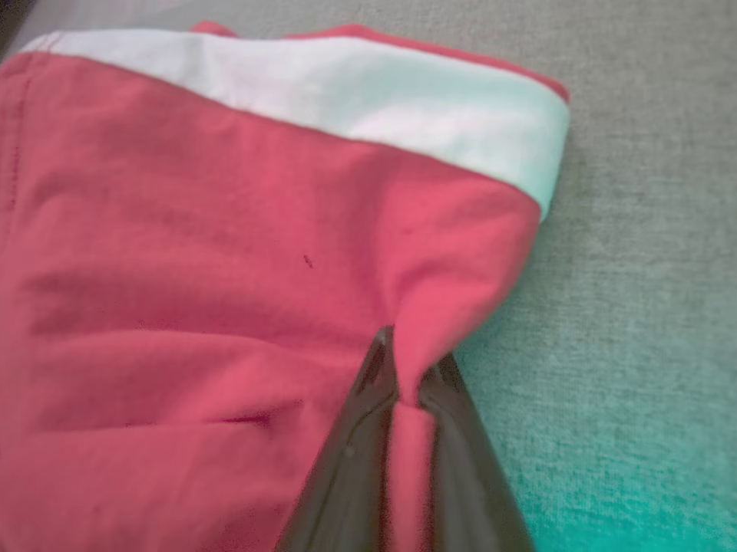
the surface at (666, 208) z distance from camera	0.086 metres
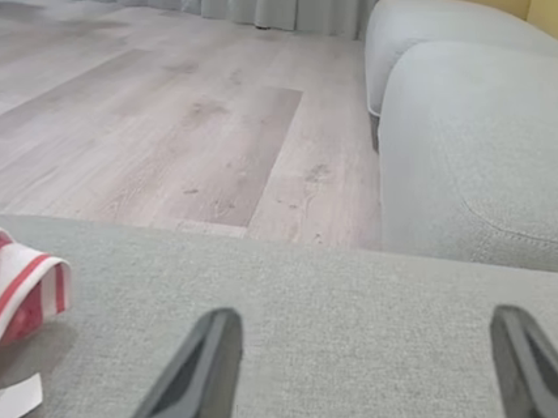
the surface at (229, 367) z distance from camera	0.094 metres
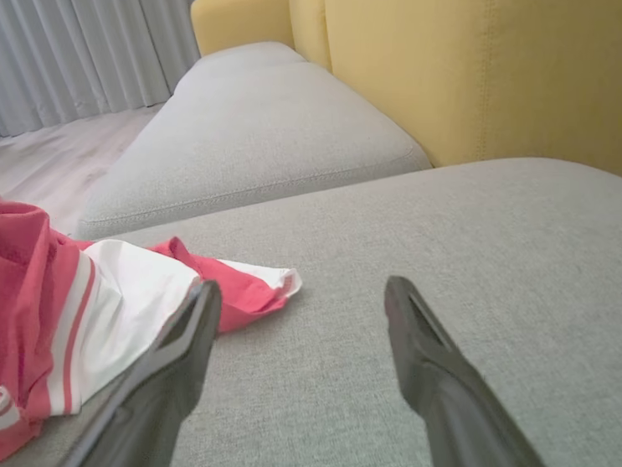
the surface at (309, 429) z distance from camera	0.186 metres
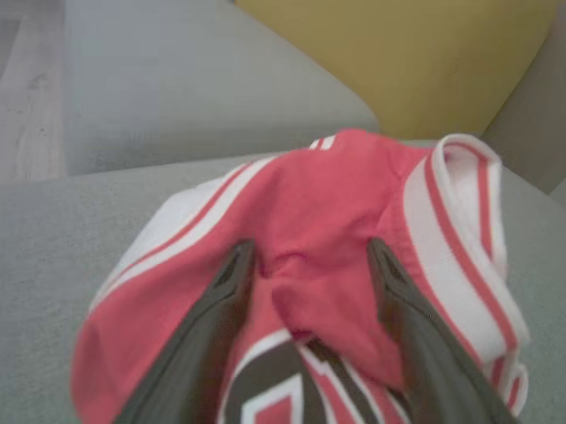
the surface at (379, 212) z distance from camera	0.108 metres
